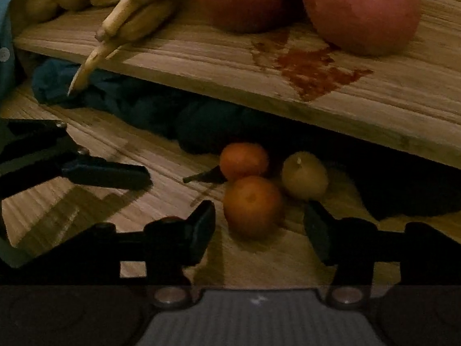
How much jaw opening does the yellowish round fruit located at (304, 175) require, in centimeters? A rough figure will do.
I'd estimate 3 cm.

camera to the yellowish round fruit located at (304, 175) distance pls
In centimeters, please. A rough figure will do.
Estimated at 16 cm.

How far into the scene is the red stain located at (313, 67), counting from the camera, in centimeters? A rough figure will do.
Maybe 15 cm.

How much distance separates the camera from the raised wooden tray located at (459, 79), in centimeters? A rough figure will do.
Somewhere near 13 cm.

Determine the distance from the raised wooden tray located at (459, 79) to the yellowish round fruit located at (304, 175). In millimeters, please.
That's roughly 97 mm.

